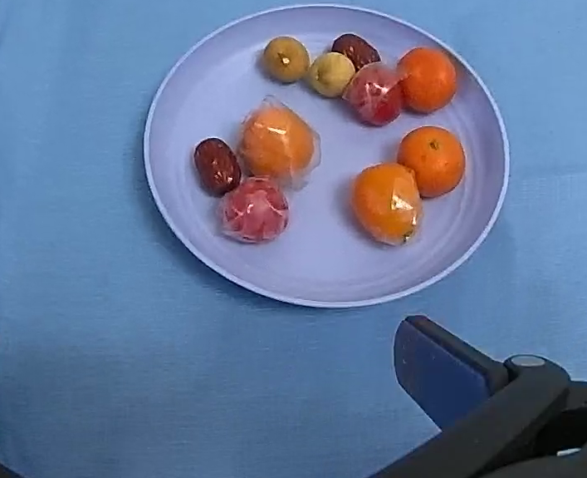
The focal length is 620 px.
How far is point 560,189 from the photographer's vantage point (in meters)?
0.348

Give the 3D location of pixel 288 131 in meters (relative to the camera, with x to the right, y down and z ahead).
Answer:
(-0.002, -0.056, 0.322)

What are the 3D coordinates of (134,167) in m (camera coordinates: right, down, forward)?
(-0.092, -0.041, 0.349)

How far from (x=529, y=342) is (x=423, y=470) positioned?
0.259m

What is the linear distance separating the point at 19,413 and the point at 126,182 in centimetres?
14.4

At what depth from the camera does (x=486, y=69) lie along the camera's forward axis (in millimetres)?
392

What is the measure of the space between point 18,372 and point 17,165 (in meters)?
0.130

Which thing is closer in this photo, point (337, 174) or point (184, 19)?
point (337, 174)

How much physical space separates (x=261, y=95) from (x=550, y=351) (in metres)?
0.224

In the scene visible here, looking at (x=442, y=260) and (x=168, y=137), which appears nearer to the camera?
(x=442, y=260)

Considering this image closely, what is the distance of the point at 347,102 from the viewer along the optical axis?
1.168 ft

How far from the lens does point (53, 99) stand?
0.371 meters

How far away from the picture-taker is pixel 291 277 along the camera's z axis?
31.8 cm

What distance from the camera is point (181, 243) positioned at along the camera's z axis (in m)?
0.328

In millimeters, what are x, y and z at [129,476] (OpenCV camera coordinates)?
(-74, 116, 274)

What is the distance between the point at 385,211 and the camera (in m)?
0.311

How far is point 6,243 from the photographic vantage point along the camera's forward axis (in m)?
0.320

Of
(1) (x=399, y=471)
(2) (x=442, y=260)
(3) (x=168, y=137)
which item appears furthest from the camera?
(3) (x=168, y=137)

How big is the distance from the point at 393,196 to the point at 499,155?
0.240 feet

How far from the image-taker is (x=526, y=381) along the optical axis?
0.097 meters

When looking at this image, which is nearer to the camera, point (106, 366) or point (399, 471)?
point (399, 471)

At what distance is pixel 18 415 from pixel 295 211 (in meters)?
0.180

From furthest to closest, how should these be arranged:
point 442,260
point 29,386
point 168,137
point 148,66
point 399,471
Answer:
point 148,66 → point 168,137 → point 442,260 → point 29,386 → point 399,471
